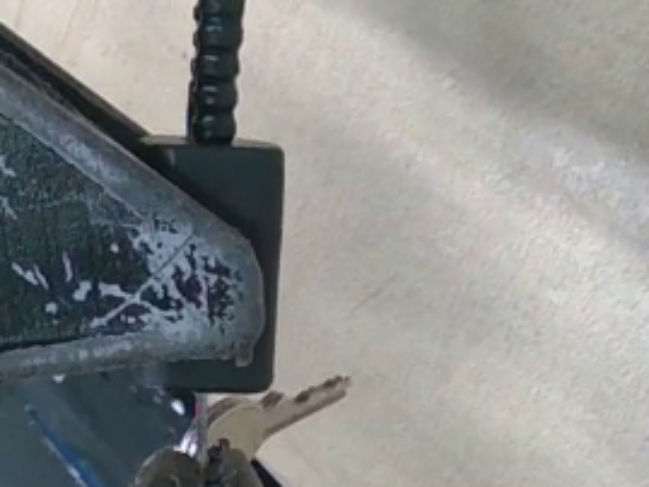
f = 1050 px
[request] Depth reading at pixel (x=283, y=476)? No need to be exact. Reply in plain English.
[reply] Roughly 0.27 m.
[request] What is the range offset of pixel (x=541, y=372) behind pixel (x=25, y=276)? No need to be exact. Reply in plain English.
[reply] About 0.09 m further away.
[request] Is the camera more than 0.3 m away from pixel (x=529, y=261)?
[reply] Nope.
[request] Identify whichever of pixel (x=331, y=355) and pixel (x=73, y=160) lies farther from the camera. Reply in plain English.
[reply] Pixel (x=331, y=355), I'd say.
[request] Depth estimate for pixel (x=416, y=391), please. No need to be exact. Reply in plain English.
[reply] About 0.23 m from the camera.
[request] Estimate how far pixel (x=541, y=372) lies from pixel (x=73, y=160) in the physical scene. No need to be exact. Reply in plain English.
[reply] The distance is about 0.12 m.
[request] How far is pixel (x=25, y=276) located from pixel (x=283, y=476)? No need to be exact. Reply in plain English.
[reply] Looks like 0.17 m.
